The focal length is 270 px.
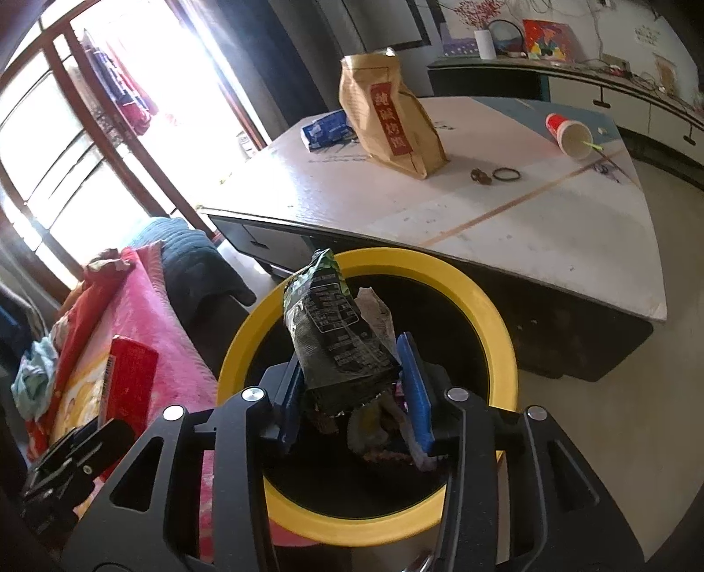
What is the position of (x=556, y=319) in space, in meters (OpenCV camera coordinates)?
(0.284, 0.054, 0.295)

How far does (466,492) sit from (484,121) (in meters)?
0.733

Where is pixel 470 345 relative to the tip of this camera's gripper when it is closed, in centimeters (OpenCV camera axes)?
(10.2, 2.1, 8.7)

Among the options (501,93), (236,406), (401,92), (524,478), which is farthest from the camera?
(501,93)

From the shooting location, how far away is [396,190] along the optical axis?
476 millimetres

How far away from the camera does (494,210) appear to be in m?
0.358

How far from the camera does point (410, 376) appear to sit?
8.9 centimetres

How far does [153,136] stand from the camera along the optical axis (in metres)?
1.533

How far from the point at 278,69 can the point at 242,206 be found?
127.9 centimetres

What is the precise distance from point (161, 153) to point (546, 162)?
2.515m

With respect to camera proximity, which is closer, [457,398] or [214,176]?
[457,398]

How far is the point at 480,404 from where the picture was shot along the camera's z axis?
0.226 ft

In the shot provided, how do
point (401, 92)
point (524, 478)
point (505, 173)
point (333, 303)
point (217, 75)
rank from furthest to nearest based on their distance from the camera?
point (217, 75) → point (505, 173) → point (401, 92) → point (333, 303) → point (524, 478)

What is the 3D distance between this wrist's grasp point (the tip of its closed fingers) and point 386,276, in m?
0.150

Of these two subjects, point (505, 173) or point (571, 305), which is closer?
point (571, 305)

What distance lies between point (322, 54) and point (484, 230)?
1941 mm

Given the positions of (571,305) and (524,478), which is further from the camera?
(571,305)

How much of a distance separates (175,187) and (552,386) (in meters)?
2.023

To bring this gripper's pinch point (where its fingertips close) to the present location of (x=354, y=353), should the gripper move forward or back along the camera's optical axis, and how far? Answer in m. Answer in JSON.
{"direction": "back", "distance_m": 0.029}

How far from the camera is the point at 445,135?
0.547 metres

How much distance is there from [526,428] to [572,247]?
13.14 inches

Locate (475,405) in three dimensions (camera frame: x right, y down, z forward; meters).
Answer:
(0.037, 0.037, 0.069)

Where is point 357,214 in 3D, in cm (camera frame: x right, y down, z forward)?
(1.0, -11.6, 47.4)

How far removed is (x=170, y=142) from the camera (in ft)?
5.655

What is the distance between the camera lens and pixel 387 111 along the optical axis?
387 millimetres

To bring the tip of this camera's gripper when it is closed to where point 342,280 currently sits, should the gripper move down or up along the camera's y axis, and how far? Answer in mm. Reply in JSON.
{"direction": "up", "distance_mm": 37}

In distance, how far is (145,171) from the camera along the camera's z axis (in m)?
1.211
